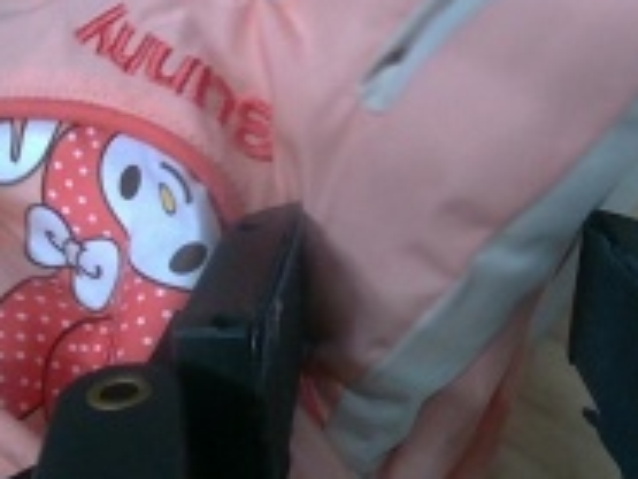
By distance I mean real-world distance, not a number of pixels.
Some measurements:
The Euclidean distance from point [91, 15] to point [339, 360] measures 5.3 cm.
In camera coordinates, point [215, 363] has a depth of 6.8 cm.
Point [387, 318] lies at a distance from point [470, 242] of about 1.3 cm.
The distance of point [298, 132] from point [215, 363] is about 3.0 cm.
Measured from the camera, point [260, 36] is 8.7 cm away.
